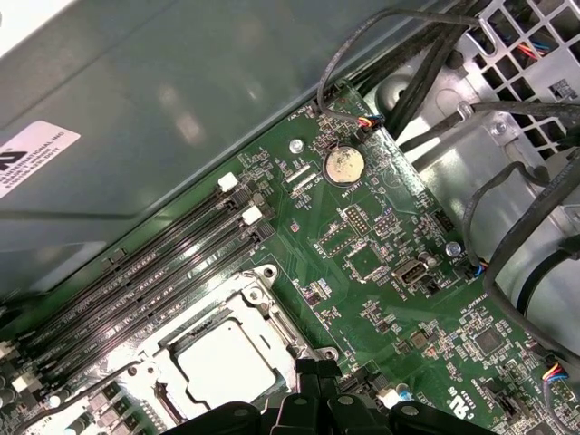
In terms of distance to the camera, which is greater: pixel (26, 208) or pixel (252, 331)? Pixel (252, 331)
